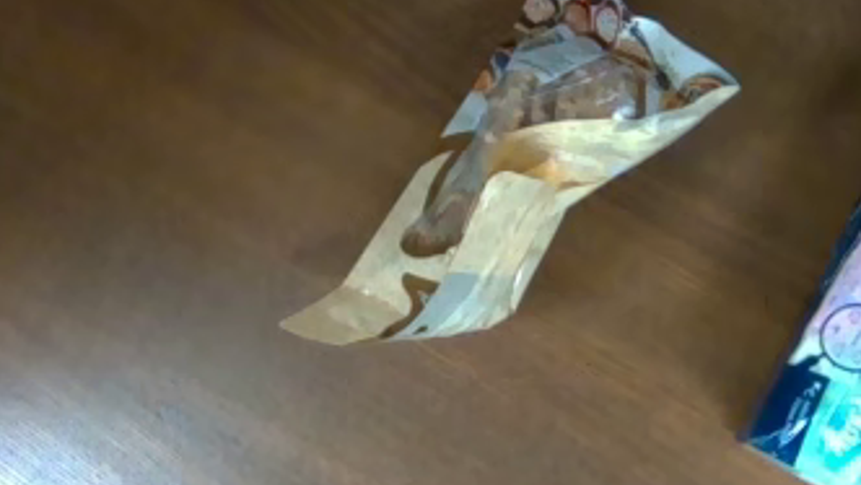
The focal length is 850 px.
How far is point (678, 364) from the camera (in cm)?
40.0
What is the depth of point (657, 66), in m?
0.36
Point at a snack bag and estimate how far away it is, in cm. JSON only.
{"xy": [597, 86], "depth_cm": 34.7}
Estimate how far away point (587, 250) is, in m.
0.41
